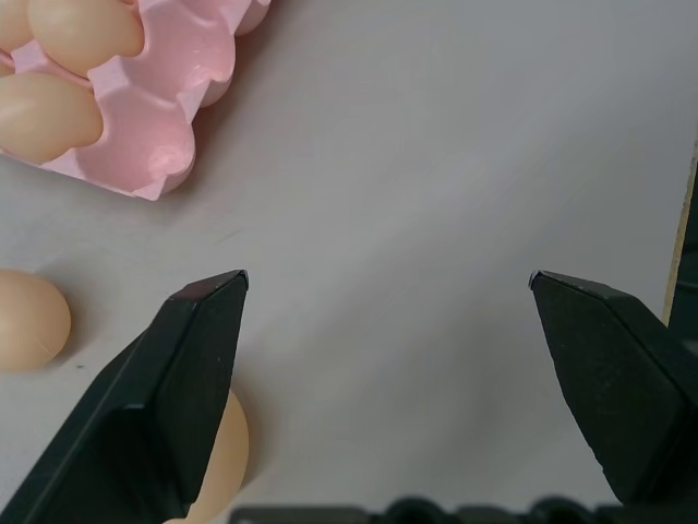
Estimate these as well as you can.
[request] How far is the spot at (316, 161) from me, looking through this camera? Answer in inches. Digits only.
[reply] 7.1
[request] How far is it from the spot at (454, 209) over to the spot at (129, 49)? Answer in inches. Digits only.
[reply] 6.0
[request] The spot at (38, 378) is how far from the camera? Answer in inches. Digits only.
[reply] 6.6
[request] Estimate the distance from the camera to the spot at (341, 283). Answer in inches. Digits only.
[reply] 6.4
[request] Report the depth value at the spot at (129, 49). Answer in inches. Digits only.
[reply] 7.1
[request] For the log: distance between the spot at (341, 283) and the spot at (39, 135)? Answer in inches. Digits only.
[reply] 5.3
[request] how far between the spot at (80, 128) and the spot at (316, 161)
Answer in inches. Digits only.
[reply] 3.8
